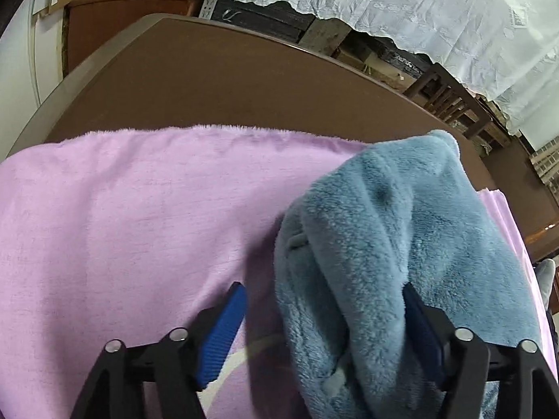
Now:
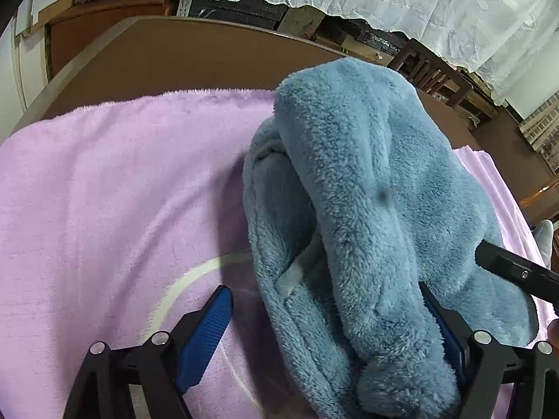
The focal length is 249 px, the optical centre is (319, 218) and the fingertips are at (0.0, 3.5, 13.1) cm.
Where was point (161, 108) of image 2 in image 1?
[191, 146]
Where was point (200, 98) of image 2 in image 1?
[235, 137]
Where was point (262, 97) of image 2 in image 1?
[302, 139]
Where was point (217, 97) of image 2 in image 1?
[254, 136]
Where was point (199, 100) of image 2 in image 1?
[234, 139]
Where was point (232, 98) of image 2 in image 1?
[270, 139]
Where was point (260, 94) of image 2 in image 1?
[300, 136]
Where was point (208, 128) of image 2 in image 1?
[244, 175]
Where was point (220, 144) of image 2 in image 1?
[260, 200]
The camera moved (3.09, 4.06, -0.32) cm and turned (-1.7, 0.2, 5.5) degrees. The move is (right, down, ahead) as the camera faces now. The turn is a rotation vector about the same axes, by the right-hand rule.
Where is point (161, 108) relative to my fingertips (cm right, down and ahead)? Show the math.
In image 1: (191, 146)
Lens distortion: too large to triangulate
Depth by eye ≈ 15.7 cm
Right of the camera ≈ -12.9 cm
Down from the camera ≈ -9.0 cm
Offset = (right, down, depth) - fingertips = (-12.9, -9.0, 15.7) - (0.0, 3.5, 13.1) = (-12.9, -12.5, 2.6) cm
Between the fingers? no
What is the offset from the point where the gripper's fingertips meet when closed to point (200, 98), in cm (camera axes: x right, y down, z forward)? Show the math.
In image 1: (235, 137)
Lens distortion: too large to triangulate
Depth by eye ≈ 18.0 cm
Right of the camera ≈ -10.4 cm
Down from the camera ≈ -10.5 cm
Offset = (right, down, depth) - fingertips = (-10.4, -10.5, 18.0) - (0.0, 3.5, 13.1) = (-10.4, -14.0, 4.9) cm
Between the fingers? no
